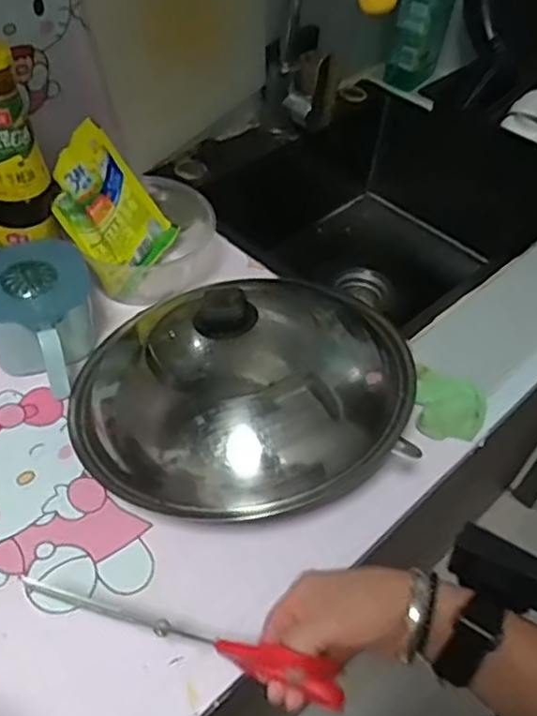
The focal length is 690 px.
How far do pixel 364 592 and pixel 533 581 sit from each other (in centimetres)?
10.7

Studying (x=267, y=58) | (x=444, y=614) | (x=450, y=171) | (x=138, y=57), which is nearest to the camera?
(x=444, y=614)

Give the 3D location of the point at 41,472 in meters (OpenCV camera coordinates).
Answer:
(-0.205, 0.104, 0.610)

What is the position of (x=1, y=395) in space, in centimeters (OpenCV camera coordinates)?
(-26.3, 3.7, 66.2)

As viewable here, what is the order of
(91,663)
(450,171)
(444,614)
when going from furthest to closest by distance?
(450,171), (91,663), (444,614)

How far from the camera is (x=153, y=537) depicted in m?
0.579

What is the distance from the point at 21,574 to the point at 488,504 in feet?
4.255

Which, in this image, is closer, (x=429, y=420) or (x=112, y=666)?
(x=112, y=666)

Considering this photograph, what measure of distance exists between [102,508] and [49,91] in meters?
0.473

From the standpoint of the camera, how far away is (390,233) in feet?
3.995

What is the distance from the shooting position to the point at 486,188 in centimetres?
104.7

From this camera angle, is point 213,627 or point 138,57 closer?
point 213,627

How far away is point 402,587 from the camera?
17.39 inches

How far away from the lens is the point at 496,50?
3.274ft

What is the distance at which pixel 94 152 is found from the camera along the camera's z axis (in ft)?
2.395

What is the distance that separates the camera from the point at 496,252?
1.087 metres

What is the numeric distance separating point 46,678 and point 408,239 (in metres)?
0.921

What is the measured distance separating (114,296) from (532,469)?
1.086 meters

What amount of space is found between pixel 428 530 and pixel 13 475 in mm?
1330

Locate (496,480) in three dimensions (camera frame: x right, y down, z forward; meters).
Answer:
(0.512, 0.276, 1.578)

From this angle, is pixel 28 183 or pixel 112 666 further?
pixel 28 183

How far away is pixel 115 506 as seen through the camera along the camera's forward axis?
59.5 centimetres

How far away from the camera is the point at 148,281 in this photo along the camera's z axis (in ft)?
2.519
